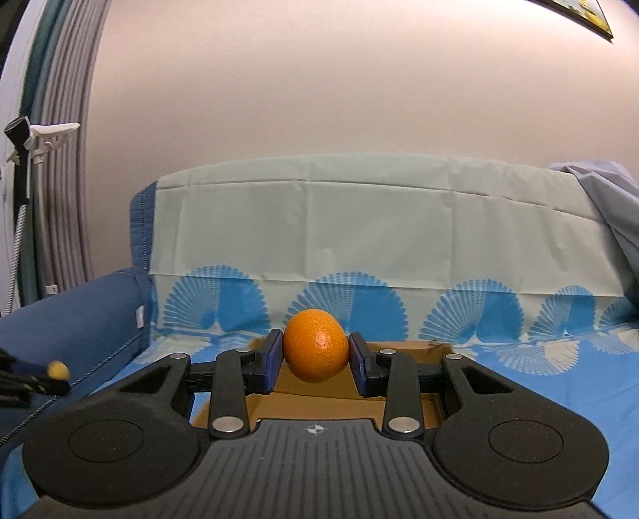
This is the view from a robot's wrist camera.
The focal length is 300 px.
the point at (292, 216) depth estimate: 64.4 centimeters.
more remote of the point at (437, 102) and the point at (520, 355): The point at (437, 102).
the point at (520, 355) to the point at (292, 216) dist: 60.2 centimeters.
the point at (284, 104) camera depth: 75.3 centimeters.
camera-to-point at (153, 249) distance: 68.4 centimeters.
